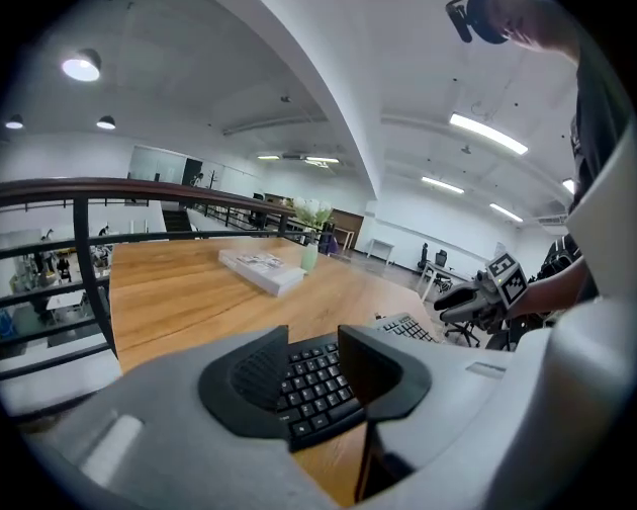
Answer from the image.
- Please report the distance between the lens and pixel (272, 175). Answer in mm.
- Roughly 6644 millimetres
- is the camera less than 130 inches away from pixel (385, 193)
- No
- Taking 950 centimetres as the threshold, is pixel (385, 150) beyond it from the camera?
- No
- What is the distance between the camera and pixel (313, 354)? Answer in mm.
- Roughly 228 millimetres
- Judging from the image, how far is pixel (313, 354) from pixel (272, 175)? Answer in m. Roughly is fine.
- Roughly 7.86 metres
